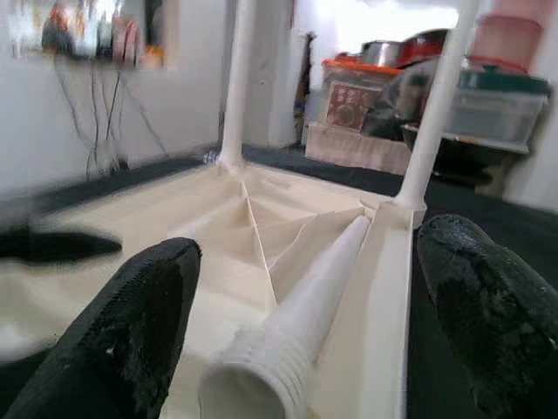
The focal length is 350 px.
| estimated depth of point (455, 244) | 81mm |
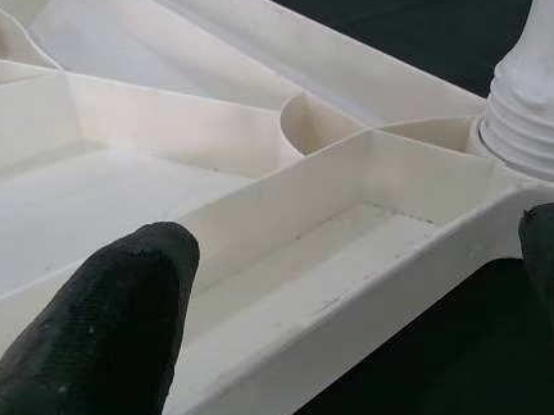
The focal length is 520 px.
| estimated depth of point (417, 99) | 259mm |
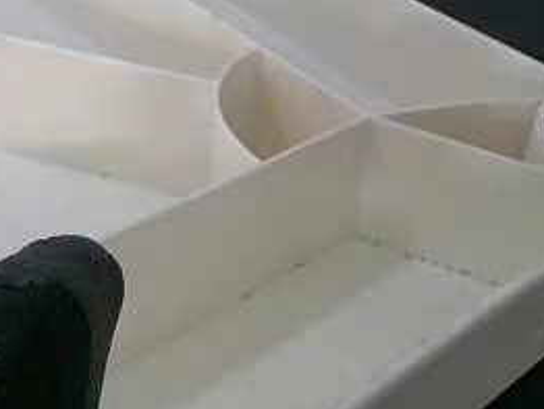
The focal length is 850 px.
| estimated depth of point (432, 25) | 279mm |
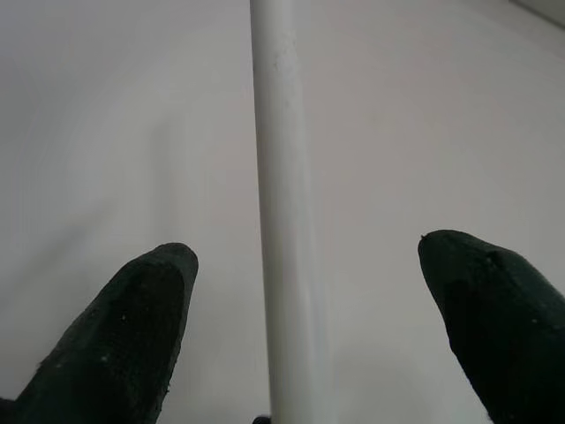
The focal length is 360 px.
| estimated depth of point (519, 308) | 63mm |
